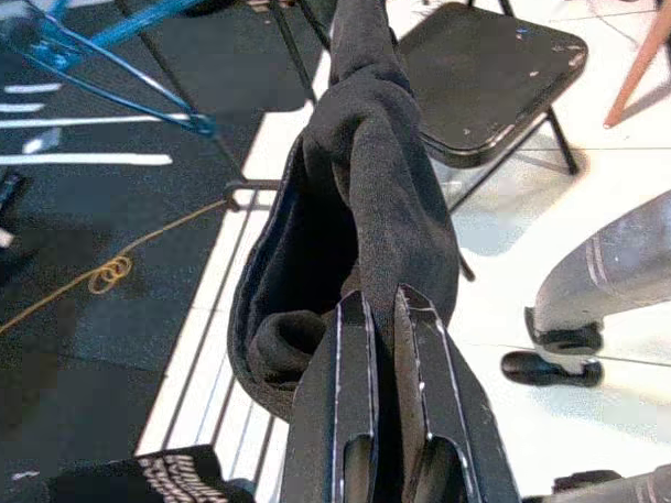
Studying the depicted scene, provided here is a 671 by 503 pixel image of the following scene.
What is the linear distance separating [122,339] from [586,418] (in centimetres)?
102.1

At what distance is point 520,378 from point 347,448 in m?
0.890

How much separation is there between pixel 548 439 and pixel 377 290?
84.9cm

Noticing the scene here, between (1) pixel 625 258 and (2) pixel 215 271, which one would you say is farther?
(2) pixel 215 271

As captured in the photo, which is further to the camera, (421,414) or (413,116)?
(413,116)

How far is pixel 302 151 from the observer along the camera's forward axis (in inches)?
6.35

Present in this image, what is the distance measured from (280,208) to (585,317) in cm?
50.6

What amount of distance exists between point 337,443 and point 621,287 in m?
0.475

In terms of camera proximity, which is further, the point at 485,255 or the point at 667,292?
the point at 485,255

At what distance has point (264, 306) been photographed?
0.139 meters

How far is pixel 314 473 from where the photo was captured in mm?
62

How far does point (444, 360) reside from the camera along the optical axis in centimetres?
7.5

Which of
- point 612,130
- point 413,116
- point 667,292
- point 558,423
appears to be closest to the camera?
point 413,116

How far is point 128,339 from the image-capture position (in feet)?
3.627

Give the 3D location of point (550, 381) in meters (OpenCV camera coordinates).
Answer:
(0.402, 0.244, 0.832)

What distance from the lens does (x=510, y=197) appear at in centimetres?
106.6

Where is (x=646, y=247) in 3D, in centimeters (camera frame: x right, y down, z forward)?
(28.5, -0.4, 40.4)

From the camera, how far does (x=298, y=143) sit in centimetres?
16.7

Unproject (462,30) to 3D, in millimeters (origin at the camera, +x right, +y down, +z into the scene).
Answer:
(260, -455, 905)

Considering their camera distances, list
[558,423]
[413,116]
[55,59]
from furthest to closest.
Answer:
[558,423], [55,59], [413,116]

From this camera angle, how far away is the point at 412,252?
0.113 m

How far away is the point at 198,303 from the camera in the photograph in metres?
1.111

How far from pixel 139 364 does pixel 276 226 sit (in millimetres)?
1055
